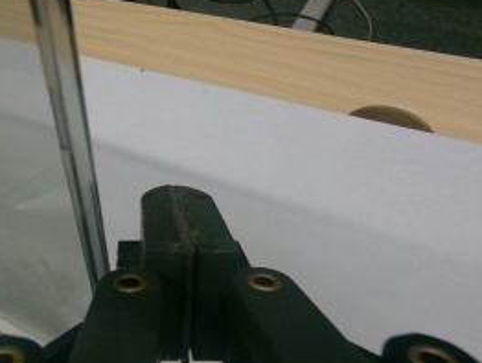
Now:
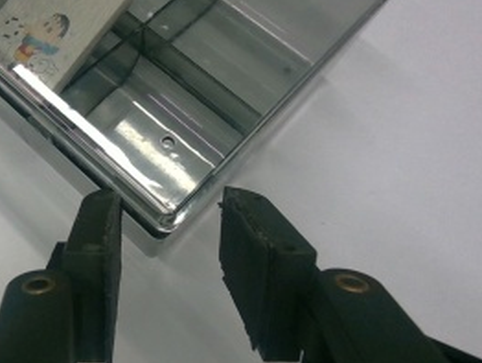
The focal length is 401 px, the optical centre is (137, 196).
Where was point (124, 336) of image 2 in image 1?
out of view
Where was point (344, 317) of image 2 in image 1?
on the gripper
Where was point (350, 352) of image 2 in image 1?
on the gripper
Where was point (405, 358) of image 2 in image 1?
on the gripper
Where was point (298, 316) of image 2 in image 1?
on the gripper
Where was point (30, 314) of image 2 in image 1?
on the gripper
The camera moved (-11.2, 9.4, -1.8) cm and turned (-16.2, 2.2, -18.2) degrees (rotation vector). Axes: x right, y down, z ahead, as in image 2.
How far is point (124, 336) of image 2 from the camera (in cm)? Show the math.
Match in image 1: out of view, so can't triangulate
Depth ≈ 13.9 cm
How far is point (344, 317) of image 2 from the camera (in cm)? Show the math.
Match in image 1: it moves with the camera, so can't triangulate
Depth ≈ 6.0 cm
